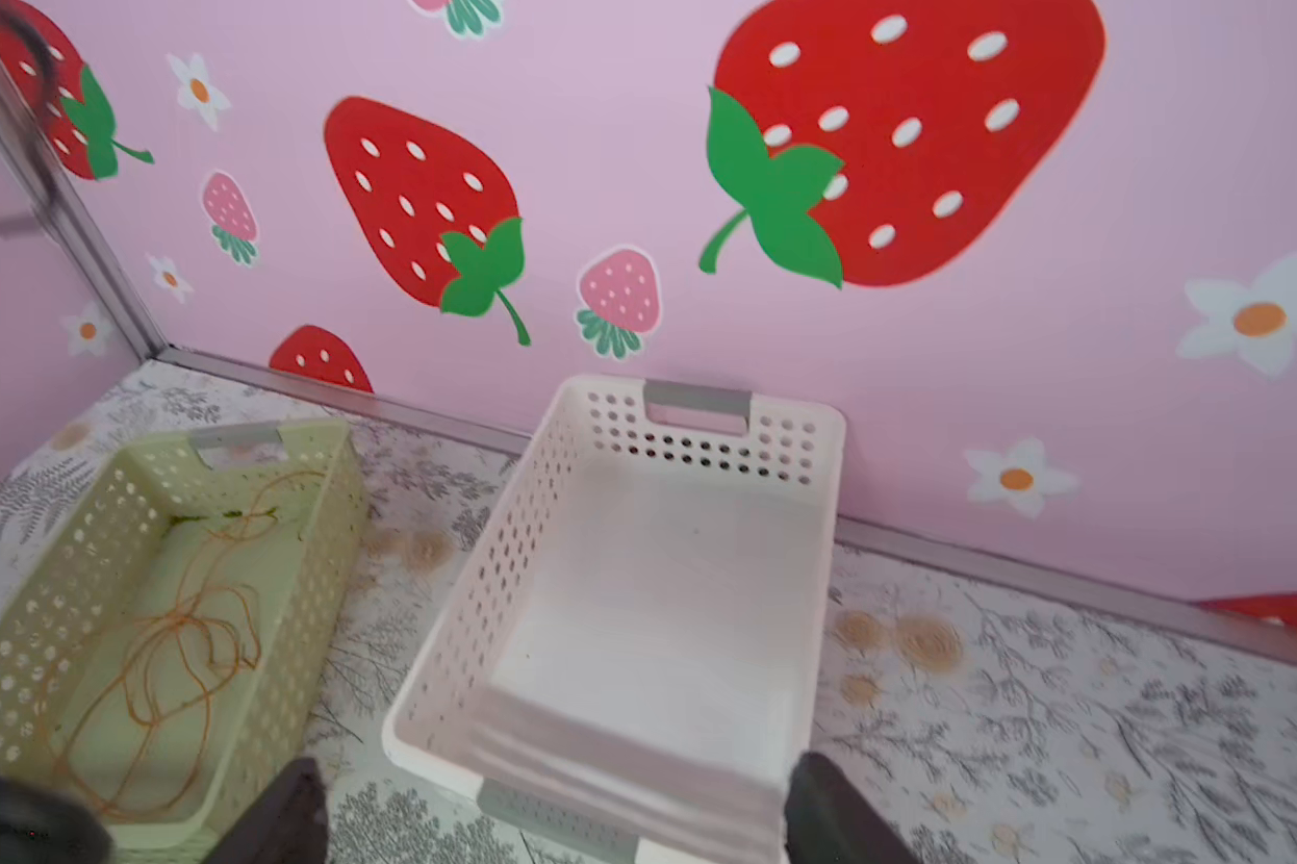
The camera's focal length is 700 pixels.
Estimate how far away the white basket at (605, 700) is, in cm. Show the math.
Real size ≈ 29.9 cm
Opposite edges: (578, 848), (649, 382)
Apparent size = √((649 - 578)² + (848 - 382)²) = 471 px
Depth = focal length · real size / apparent size = 700 · 29.9 / 471 = 44.4 cm
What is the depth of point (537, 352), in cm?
59.2
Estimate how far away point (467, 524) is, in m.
0.57
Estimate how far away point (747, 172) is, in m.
0.42
